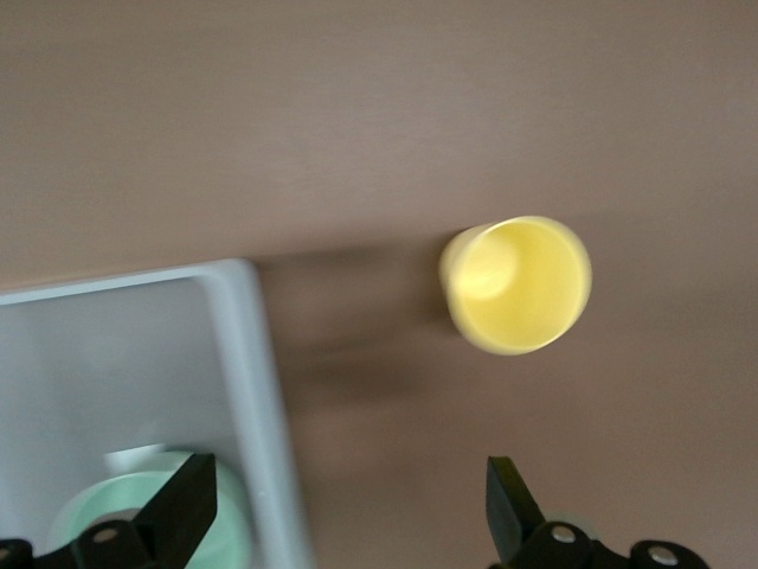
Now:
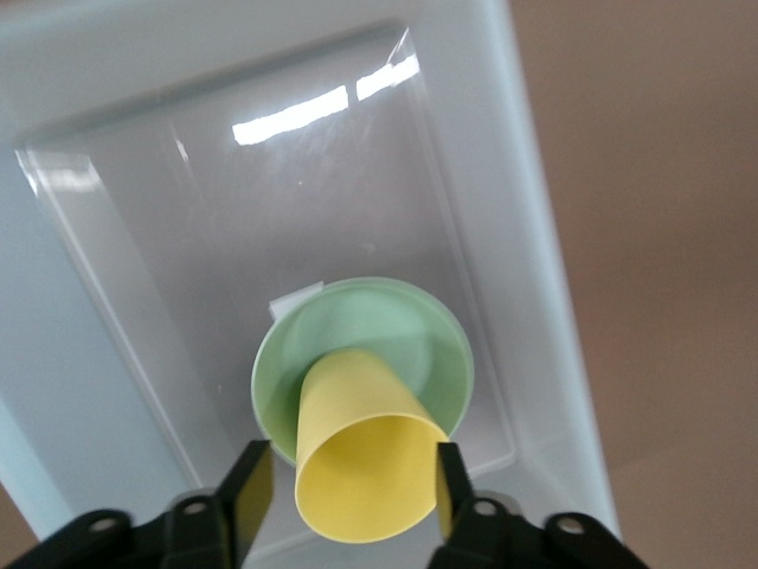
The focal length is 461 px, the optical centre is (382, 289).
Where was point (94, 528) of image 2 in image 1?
on the gripper
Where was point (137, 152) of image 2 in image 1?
[31, 325]
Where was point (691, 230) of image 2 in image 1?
[489, 445]
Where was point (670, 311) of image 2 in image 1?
[467, 506]
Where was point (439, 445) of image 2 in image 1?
on the gripper
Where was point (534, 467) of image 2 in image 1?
out of view
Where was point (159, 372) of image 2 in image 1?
[21, 489]
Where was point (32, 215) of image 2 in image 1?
out of view
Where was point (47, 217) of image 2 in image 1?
out of view
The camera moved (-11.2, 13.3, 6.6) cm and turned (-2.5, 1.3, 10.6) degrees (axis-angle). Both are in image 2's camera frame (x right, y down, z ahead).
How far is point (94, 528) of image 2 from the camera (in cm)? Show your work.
In image 1: it moves with the camera, so can't triangulate
Depth by eye ≈ 10.2 cm
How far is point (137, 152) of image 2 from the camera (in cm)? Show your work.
In image 1: (31, 325)
Lens distortion: small
Corrected for the turn = (31, 325) rotated by (2.5, -1.3, -10.6) degrees = (27, 371)
Disparity in y = 371 − 152 = 219 px
Pixels from centre = 371 − 289 = 82 px
Depth = (focal length × move down − pixels from centre × move ahead) / disparity = (461 × 13.3 − 82 × 6.6) / 219 = (6131.3 − 541.2) / 219 = 5590.1 / 219 = 25.5 cm
